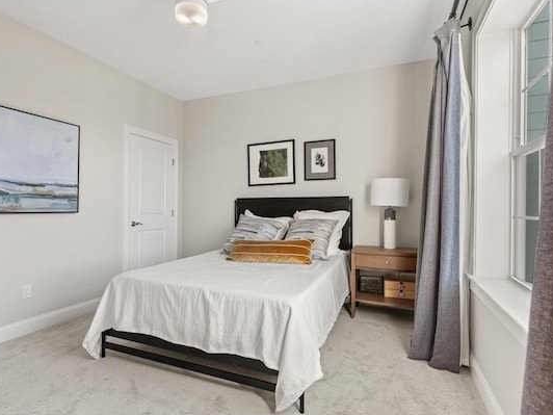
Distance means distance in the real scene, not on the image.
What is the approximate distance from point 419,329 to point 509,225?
2.97 feet

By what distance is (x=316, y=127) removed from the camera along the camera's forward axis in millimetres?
3771

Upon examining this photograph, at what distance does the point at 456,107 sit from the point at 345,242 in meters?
1.81

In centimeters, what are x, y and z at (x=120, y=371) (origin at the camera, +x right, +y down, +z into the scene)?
(-103, 108, 204)

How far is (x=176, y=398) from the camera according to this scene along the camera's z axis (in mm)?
1773

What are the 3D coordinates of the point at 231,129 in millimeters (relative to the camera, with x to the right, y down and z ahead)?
(-603, -1031, 4214)

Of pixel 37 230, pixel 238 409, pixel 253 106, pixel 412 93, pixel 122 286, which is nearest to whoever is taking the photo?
pixel 238 409

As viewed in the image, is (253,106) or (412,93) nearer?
(412,93)

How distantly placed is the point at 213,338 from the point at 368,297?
179 cm

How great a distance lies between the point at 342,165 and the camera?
12.0ft

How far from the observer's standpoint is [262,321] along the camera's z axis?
5.71 ft

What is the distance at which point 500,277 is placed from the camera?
1.98m

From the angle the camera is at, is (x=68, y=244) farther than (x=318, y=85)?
No

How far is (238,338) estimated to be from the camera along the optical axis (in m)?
1.79

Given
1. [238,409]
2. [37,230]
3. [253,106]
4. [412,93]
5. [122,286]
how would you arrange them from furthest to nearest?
[253,106]
[412,93]
[37,230]
[122,286]
[238,409]

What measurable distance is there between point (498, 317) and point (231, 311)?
53.4 inches

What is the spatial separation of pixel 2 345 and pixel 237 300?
2.07 metres

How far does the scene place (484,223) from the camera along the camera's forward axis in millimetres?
2026

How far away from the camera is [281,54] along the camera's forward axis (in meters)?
3.19

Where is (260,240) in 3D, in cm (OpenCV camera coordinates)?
(-16, 32, 304)

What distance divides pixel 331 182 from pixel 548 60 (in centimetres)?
223

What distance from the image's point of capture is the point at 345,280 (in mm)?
3056

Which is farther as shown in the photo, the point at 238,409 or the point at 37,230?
the point at 37,230
